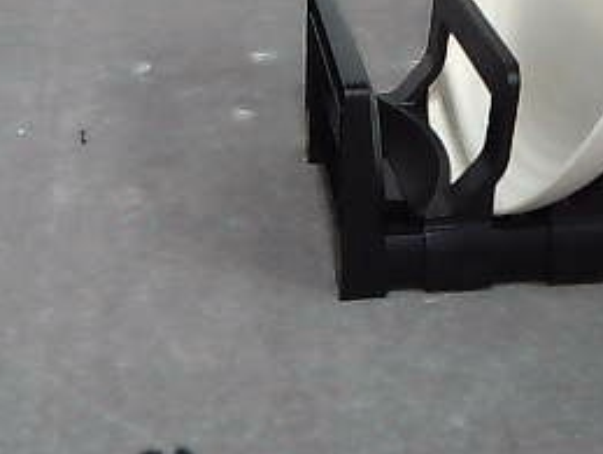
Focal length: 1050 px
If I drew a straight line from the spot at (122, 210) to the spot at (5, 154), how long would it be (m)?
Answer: 0.080
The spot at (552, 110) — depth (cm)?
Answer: 36.4
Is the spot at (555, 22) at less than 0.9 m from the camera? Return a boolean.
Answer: true
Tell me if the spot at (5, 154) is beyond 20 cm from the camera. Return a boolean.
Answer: true
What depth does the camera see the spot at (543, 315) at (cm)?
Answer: 36.0
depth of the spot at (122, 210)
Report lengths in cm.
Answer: 42.1
